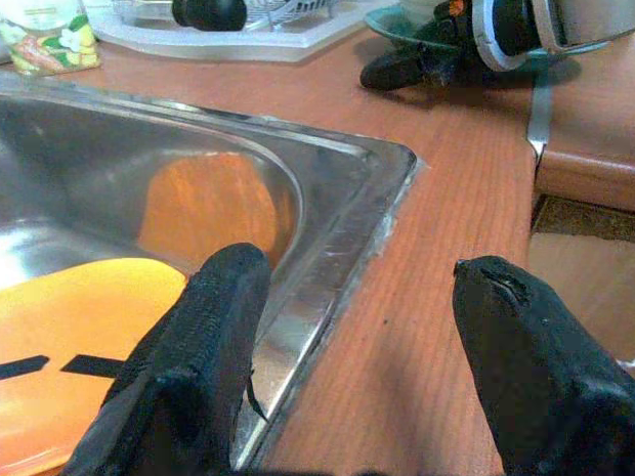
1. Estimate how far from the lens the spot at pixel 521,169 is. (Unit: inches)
Roughly 10.1 in
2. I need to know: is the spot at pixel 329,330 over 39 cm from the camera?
No
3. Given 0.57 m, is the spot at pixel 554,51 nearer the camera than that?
Yes
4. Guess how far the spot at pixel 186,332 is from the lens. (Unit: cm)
Roughly 6.7 cm
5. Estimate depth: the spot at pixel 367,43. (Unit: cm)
Roughly 47.7 cm
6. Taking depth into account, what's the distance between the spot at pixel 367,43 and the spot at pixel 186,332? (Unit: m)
Roughly 0.483 m
